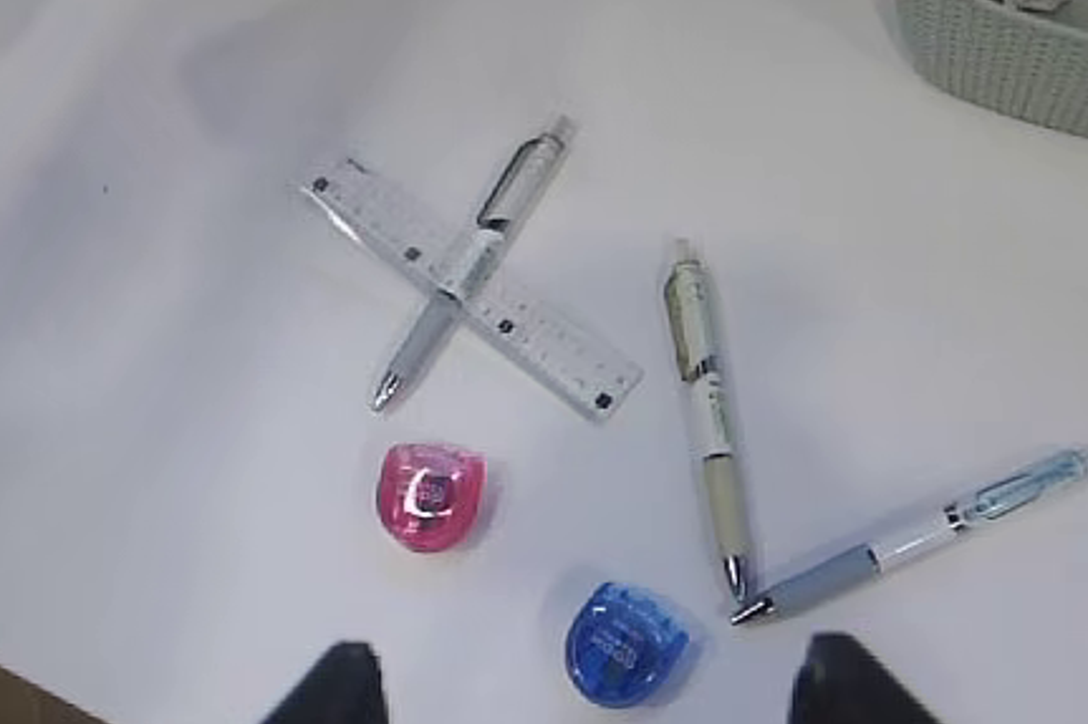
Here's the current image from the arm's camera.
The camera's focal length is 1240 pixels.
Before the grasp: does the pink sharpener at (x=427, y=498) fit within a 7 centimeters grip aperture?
yes
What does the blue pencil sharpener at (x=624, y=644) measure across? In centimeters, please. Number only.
3.9
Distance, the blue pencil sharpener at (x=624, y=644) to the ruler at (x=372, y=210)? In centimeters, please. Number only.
21.1
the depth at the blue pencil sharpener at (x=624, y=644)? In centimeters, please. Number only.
43.2
